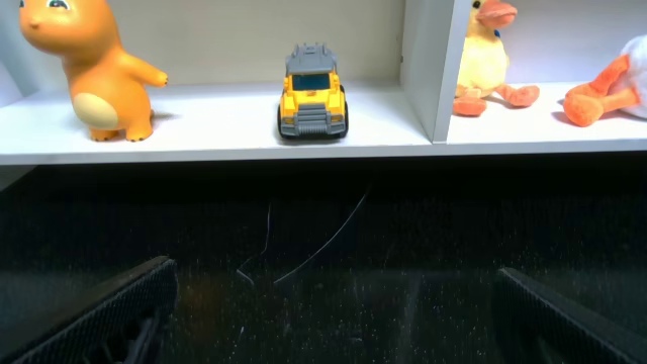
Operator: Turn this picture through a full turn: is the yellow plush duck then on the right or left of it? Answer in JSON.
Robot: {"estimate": "right"}
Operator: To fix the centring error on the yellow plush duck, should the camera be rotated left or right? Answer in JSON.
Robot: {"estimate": "right"}
